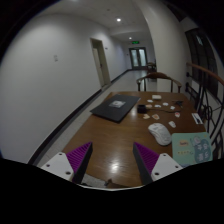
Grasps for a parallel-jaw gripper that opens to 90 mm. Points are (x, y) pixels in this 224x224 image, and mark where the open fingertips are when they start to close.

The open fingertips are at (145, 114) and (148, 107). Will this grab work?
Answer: No

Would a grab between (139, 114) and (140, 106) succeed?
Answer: Yes

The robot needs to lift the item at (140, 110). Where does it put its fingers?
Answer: [[135, 109], [147, 110]]

